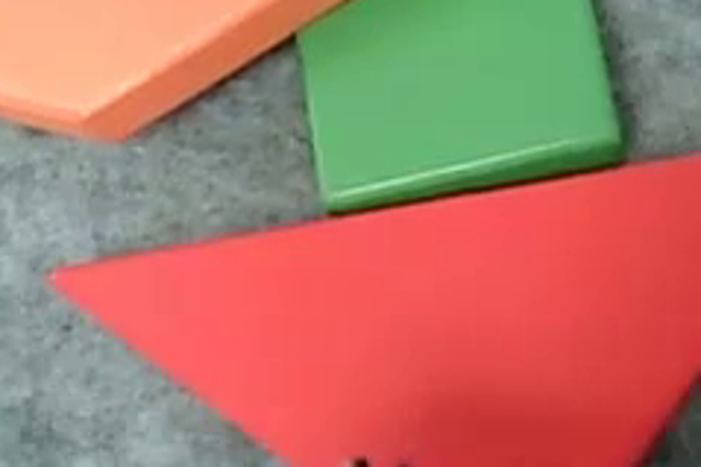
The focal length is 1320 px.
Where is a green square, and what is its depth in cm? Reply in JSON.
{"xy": [450, 80], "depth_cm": 16.0}
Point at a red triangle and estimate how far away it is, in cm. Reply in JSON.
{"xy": [503, 342], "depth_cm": 15.0}
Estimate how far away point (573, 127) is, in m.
0.157
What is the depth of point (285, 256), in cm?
15.6
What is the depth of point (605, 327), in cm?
14.9
